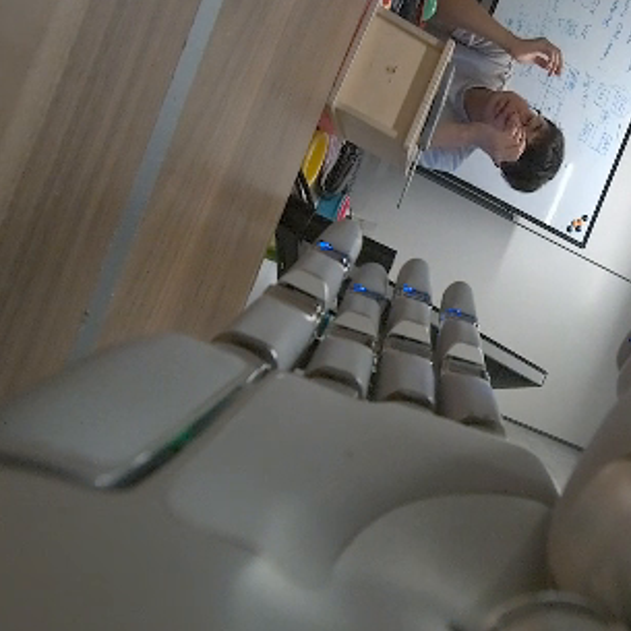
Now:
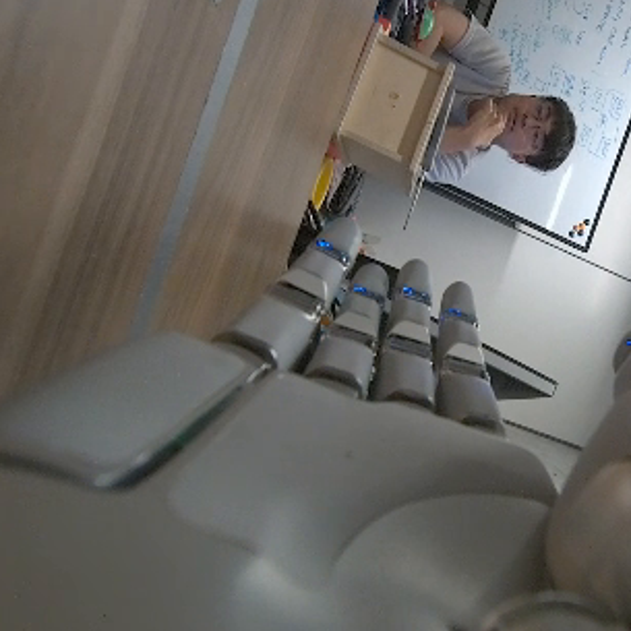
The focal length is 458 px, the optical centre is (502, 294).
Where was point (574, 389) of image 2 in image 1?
[565, 385]
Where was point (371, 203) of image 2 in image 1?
[367, 183]
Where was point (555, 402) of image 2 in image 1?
[547, 394]
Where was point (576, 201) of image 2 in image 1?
[575, 196]
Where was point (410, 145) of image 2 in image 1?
[406, 122]
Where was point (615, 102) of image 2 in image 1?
[618, 98]
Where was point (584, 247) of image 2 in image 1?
[581, 243]
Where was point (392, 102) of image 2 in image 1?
[389, 76]
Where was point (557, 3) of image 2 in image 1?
out of view
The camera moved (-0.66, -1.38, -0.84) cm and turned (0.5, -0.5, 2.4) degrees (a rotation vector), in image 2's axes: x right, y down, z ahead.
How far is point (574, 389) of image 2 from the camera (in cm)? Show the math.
Same point in image 1: (565, 385)
Lens distortion: small, but non-square pixels can throw off triangulation
Estimated depth ≈ 248.9 cm
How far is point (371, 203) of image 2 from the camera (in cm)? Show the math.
Same point in image 1: (367, 183)
Lens distortion: small, but non-square pixels can throw off triangulation
Estimated depth ≈ 214.5 cm
